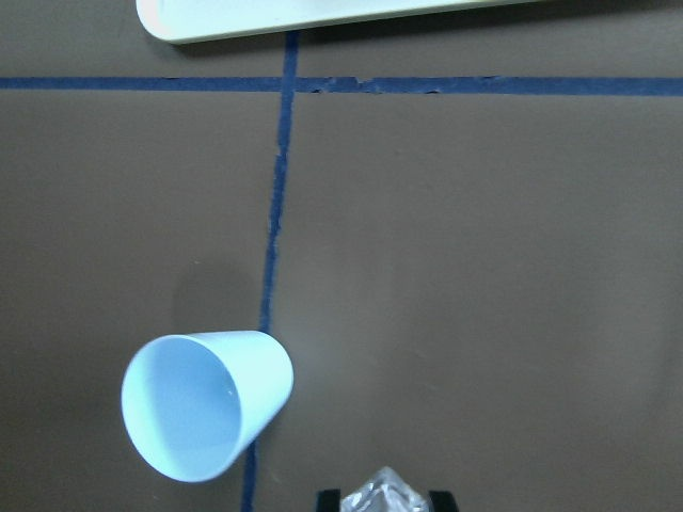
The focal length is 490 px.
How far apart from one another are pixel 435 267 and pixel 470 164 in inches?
2.52

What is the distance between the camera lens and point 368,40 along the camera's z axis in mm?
312

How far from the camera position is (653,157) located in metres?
0.26

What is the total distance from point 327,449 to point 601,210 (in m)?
0.22

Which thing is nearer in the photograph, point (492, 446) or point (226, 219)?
point (492, 446)

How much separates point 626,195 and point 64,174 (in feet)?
1.30

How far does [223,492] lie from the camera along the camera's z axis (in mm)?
346

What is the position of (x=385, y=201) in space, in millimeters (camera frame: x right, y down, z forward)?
(27, -33, 309)

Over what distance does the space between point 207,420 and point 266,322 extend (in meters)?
0.07

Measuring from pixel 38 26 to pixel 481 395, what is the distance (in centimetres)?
44.2

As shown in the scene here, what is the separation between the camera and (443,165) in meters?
0.30

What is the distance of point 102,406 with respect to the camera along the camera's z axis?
1.250 ft

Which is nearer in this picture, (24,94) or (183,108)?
(183,108)

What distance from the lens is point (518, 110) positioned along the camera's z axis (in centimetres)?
28.4

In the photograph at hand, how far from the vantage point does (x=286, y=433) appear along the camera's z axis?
1.086ft

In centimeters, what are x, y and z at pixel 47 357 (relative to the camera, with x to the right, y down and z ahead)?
(-24.0, 8.4, 40.0)

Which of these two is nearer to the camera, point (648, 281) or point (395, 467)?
point (648, 281)

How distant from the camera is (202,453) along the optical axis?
27.3cm

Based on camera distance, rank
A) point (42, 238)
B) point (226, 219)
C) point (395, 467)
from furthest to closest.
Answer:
point (42, 238) > point (226, 219) > point (395, 467)

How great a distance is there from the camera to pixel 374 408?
312mm

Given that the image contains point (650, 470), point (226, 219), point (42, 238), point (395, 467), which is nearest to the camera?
point (650, 470)

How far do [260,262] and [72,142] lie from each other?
0.631 feet

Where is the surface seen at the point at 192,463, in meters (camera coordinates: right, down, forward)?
(-0.081, 0.113, 0.266)
